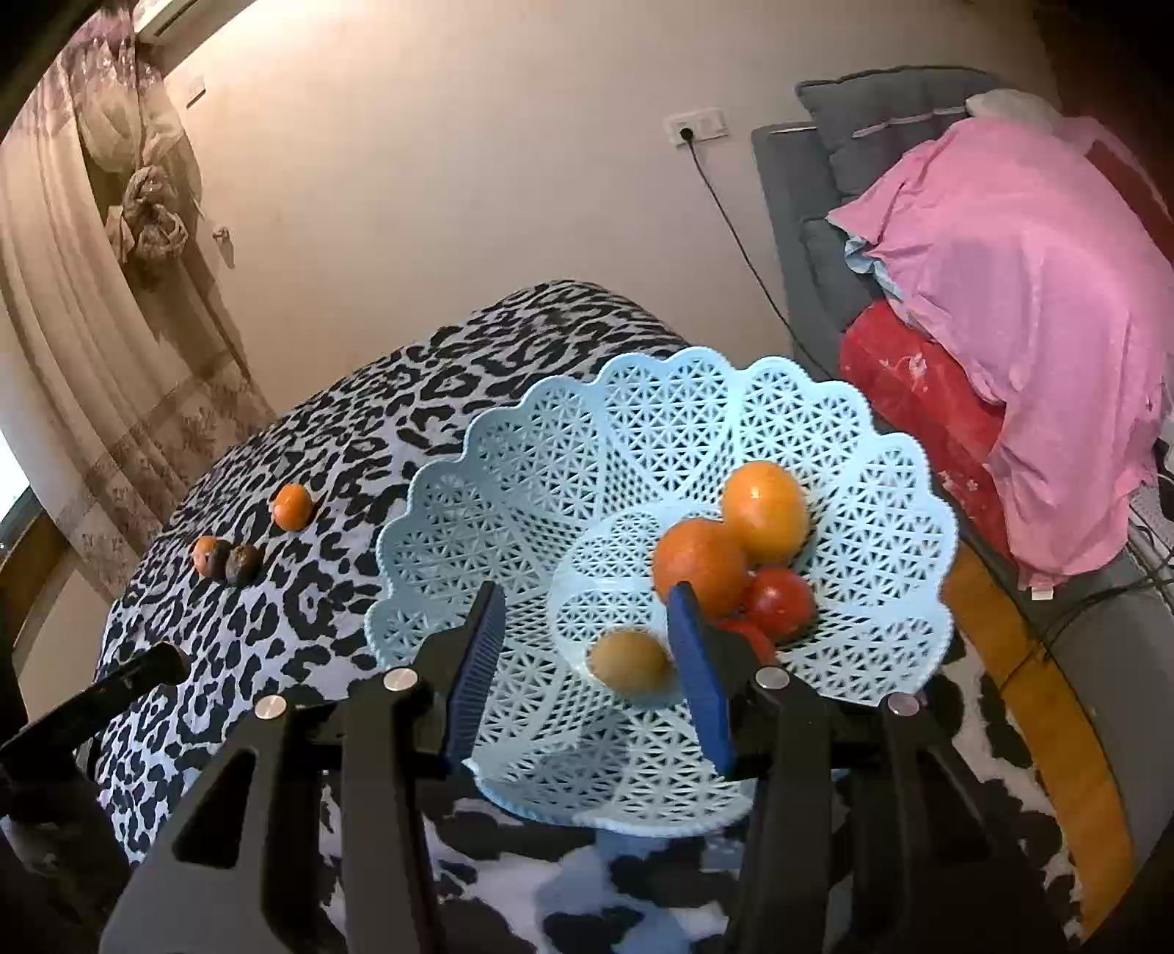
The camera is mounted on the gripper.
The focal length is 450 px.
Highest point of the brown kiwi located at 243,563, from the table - 1.8 centimeters.
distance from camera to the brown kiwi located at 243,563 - 30.0 centimeters.
